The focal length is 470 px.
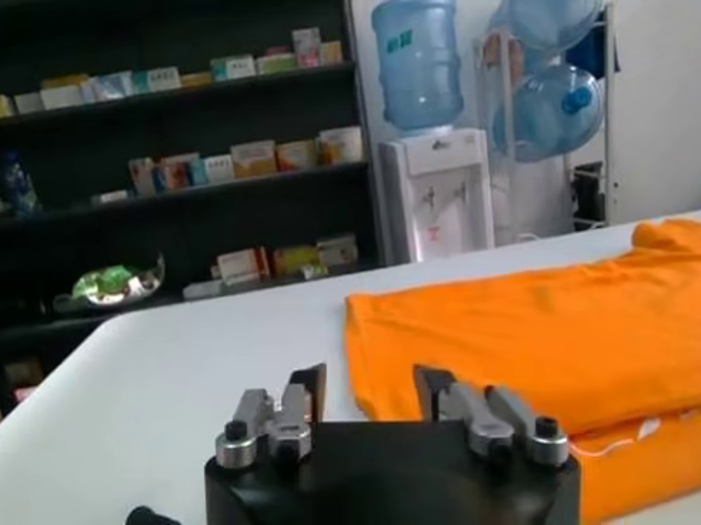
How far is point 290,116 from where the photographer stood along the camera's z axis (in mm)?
1766

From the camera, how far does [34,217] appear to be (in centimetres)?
154.5

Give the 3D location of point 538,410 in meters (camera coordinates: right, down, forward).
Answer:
(0.118, 0.092, 0.289)

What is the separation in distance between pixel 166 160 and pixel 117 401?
1516 millimetres

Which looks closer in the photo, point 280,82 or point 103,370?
point 103,370

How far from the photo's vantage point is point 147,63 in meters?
1.670

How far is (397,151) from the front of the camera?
1.449 m

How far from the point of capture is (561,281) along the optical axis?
1.530ft

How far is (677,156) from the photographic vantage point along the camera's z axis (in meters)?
1.958

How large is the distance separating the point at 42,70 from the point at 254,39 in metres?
0.757

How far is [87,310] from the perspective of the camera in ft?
5.404

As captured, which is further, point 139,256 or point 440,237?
point 139,256

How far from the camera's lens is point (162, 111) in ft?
5.662

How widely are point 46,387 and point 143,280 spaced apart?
140.9 centimetres

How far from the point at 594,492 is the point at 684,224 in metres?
0.430

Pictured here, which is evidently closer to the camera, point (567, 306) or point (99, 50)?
point (567, 306)

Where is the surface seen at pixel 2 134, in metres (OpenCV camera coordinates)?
(-1.261, -0.462, 1.694)

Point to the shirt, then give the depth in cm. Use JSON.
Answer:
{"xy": [578, 321], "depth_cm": 38.5}
